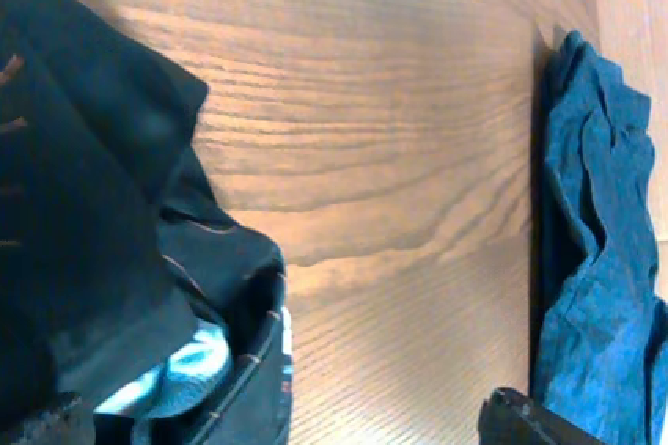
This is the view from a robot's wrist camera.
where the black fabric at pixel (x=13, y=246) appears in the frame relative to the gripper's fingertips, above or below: Above.
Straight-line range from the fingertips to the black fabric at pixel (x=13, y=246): 6.2 centimeters.
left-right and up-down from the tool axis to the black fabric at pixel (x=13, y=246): Left 5.3 centimeters, up 2.7 centimeters.
